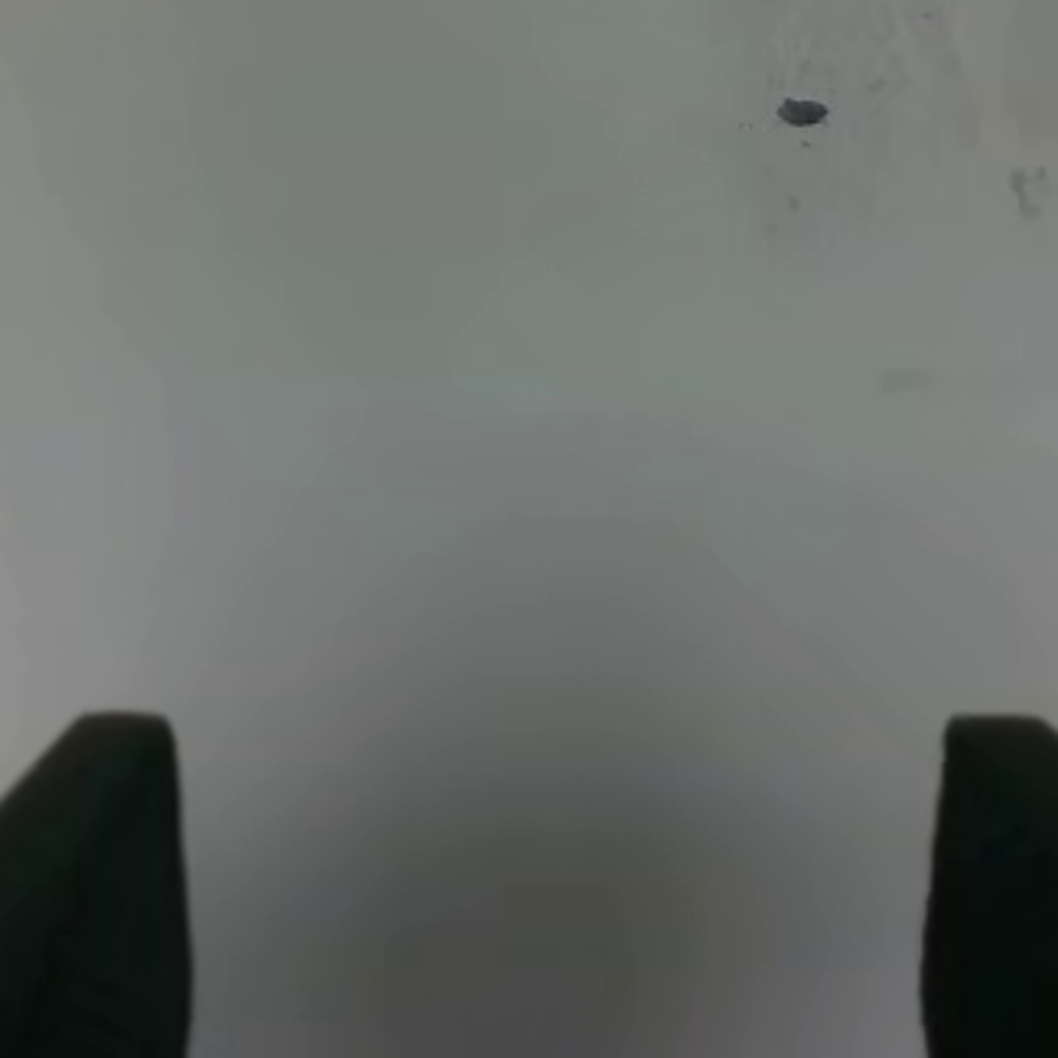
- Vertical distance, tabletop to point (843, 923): 0.00 m
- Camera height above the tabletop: 0.35 m
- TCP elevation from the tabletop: 0.23 m
